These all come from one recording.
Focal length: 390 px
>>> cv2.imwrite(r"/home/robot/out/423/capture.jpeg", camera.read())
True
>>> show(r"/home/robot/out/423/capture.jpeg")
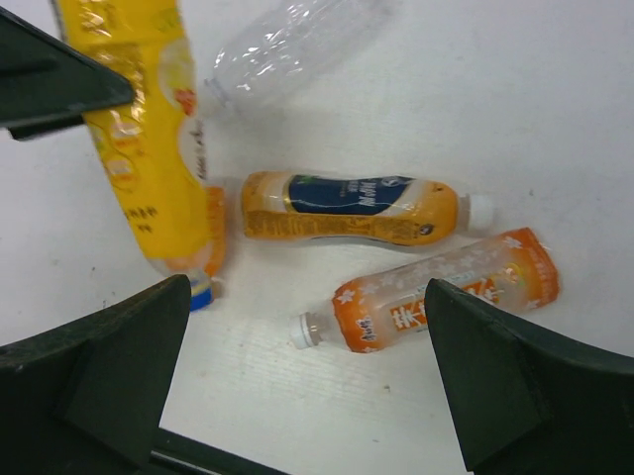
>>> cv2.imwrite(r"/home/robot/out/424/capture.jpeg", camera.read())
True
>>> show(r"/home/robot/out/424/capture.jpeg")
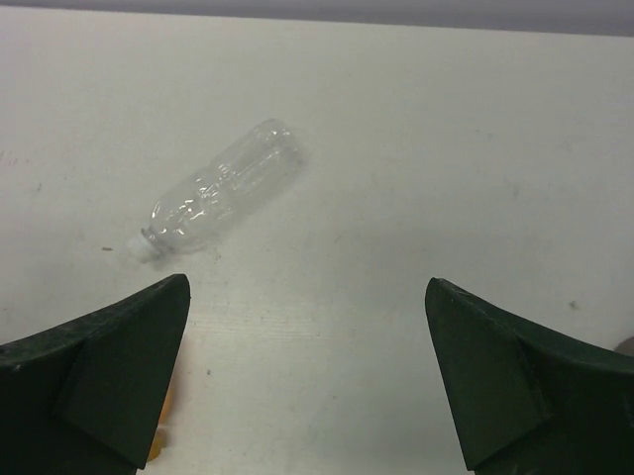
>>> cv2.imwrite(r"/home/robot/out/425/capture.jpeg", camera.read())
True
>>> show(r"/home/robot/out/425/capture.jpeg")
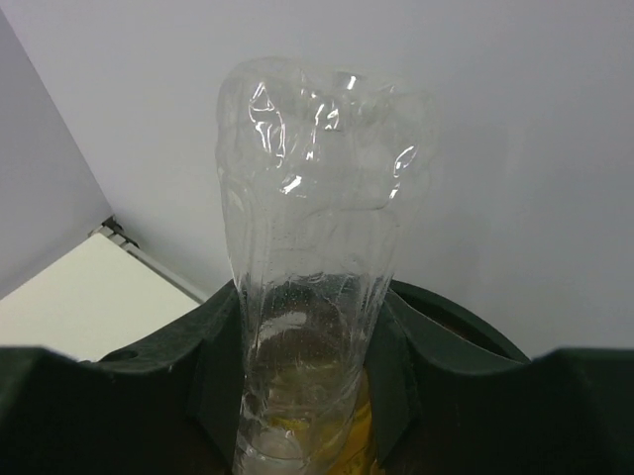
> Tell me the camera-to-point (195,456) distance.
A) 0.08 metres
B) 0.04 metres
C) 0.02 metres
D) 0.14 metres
A
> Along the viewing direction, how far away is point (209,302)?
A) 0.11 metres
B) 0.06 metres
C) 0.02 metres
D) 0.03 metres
A
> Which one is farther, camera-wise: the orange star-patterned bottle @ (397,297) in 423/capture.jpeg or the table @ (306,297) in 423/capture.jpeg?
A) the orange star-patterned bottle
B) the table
B
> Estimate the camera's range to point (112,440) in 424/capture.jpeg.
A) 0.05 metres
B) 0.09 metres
B
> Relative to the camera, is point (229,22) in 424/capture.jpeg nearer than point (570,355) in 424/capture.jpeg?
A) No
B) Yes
A
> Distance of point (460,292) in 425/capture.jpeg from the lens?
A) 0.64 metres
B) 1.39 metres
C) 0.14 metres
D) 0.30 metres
D
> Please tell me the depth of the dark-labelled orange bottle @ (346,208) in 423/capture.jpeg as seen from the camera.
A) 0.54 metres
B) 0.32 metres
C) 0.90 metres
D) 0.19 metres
B
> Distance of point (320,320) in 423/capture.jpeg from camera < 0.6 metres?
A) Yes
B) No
A
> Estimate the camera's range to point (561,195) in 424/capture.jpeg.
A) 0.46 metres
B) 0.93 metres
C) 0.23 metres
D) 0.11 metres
A
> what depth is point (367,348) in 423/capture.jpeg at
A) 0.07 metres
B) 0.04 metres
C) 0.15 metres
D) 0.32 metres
D
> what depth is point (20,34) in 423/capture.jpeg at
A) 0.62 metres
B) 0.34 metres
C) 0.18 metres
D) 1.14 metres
C
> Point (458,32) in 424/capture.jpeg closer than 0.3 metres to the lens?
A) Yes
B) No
B
